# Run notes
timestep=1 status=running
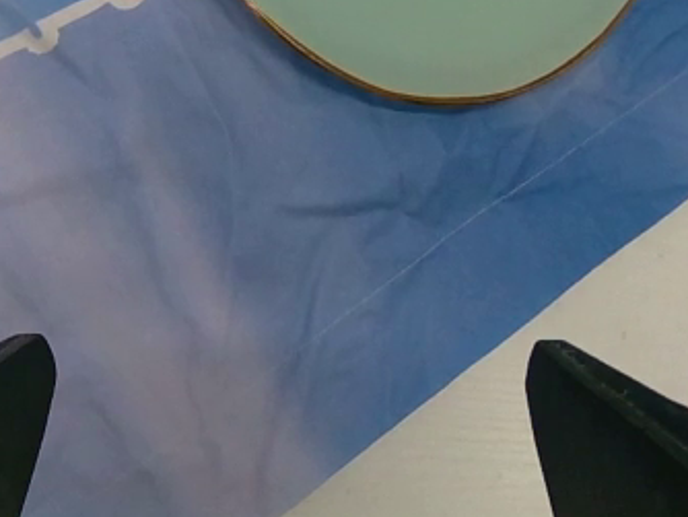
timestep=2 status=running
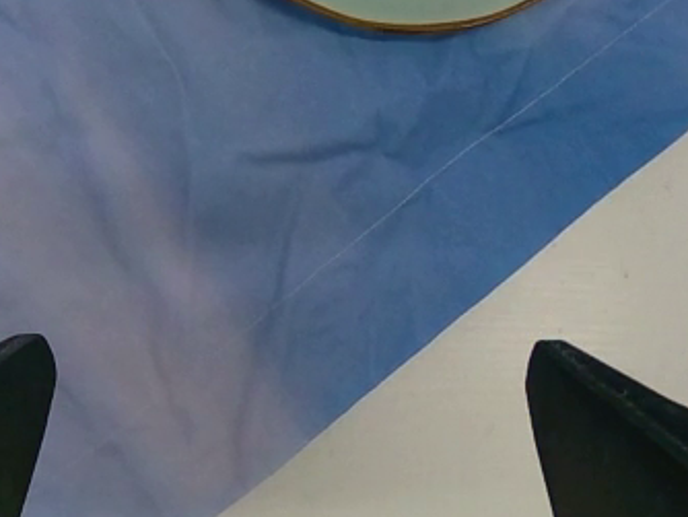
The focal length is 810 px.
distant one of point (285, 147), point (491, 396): point (491, 396)
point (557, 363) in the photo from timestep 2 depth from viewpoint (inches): 5.3
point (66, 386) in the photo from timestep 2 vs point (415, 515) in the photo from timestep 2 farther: point (415, 515) in the photo from timestep 2
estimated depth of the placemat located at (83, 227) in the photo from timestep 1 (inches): 10.8
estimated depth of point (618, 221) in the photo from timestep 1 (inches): 13.6
